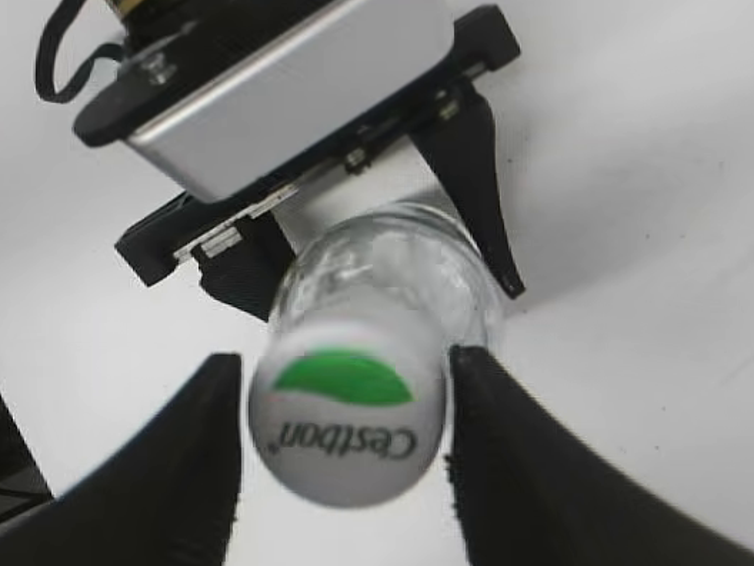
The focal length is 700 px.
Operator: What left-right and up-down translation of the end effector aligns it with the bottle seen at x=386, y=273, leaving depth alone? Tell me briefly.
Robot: Needs 1.0 centimetres right and 0.7 centimetres up to point at the bottle seen at x=386, y=273.
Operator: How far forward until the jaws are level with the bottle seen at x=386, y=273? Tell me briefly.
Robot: Approximately 3.9 centimetres.
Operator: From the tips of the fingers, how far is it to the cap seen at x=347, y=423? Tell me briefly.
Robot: Something like 1.5 centimetres.
